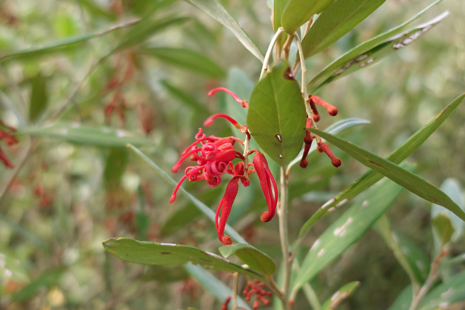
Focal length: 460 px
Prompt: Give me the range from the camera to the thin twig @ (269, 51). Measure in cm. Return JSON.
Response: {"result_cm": 11.2}

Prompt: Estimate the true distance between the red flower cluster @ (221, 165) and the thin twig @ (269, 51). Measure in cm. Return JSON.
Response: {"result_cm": 3.0}

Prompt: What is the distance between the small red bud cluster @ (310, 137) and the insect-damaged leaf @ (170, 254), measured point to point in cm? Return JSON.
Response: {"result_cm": 4.9}

